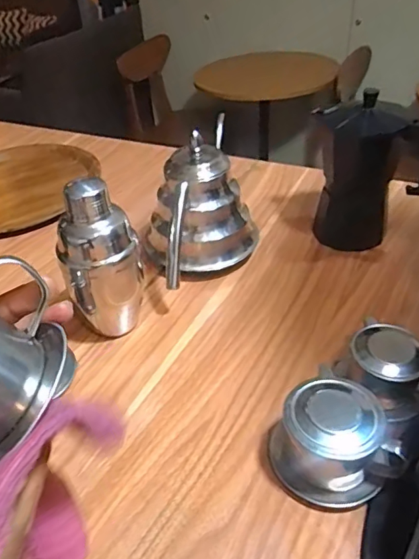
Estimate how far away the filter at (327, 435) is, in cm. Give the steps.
Edge pixels: (267, 455), (404, 456)
Physical span ≈ 10.9 cm
Span in pixels = √((404 - 267)² + (456 - 455)²) = 137 px
Focal length ≈ 490 px
Distance from the camera = focal length · physical span / span in pixels = 490 · 10.9 / 137 = 39.0 cm
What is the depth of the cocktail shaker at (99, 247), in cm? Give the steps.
Edge pixels: (75, 180), (125, 335)
Physical span ≈ 16.6 cm
Span in pixels = √((125 - 75)² + (335 - 180)²) = 163 px
Distance from the camera = focal length · physical span / span in pixels = 490 · 16.6 / 163 = 49.9 cm
